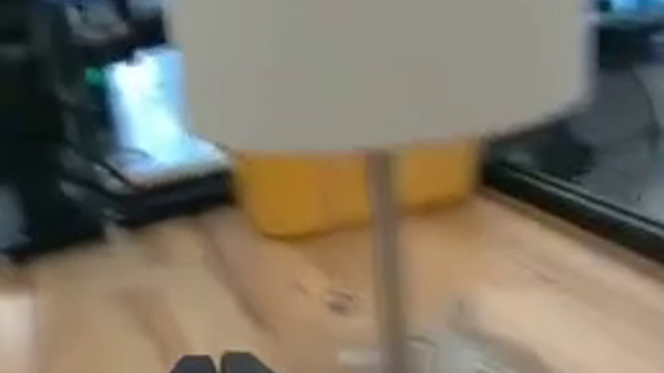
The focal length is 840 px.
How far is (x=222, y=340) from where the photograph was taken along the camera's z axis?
0.532 meters

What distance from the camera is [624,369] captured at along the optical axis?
18.42 inches

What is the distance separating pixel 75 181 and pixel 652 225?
46.3cm

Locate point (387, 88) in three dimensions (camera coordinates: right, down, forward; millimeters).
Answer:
(17, -33, 297)

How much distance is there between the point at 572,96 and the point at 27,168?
0.524 meters

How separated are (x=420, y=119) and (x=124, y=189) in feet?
1.791

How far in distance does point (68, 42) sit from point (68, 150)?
0.178m

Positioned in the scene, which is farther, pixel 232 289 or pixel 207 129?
pixel 232 289

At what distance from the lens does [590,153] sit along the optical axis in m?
2.730

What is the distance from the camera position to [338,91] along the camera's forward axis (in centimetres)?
29.6

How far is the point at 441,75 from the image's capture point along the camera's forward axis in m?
0.299

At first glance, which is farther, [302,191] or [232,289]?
[302,191]

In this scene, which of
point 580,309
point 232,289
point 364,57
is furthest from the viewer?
point 232,289

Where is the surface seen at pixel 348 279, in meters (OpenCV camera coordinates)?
(0.009, 0.066, 0.600)

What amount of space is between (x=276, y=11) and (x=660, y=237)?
0.379 meters

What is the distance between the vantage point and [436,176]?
2.327ft

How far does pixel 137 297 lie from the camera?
1.987 feet

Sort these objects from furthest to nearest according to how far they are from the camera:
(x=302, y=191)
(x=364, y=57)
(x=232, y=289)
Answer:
(x=302, y=191) → (x=232, y=289) → (x=364, y=57)

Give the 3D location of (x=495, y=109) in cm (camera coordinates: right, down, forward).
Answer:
(5.3, -2.6, 30.7)

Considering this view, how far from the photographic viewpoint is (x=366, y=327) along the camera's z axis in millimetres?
531

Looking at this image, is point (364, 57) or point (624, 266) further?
point (624, 266)

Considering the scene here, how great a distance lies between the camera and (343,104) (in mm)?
297

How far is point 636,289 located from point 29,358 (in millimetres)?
385
